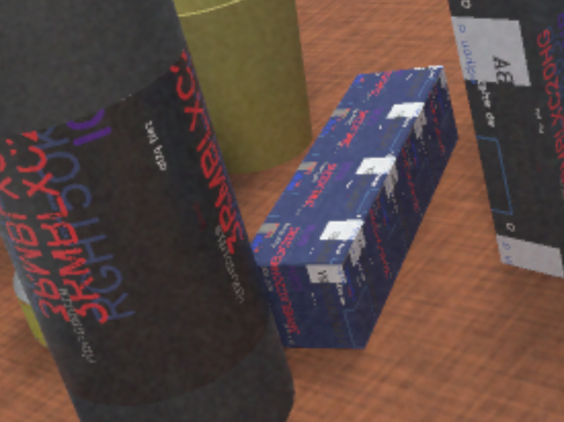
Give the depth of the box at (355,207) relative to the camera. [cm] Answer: About 50.2 cm
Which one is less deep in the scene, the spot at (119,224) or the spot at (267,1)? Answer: The spot at (119,224)
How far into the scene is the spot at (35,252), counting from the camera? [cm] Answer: About 39.8 cm
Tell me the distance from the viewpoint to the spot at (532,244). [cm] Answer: About 49.9 cm
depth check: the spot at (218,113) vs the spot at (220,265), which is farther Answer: The spot at (218,113)
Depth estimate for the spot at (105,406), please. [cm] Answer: About 42.9 cm
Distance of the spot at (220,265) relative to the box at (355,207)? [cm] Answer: About 10.3 cm
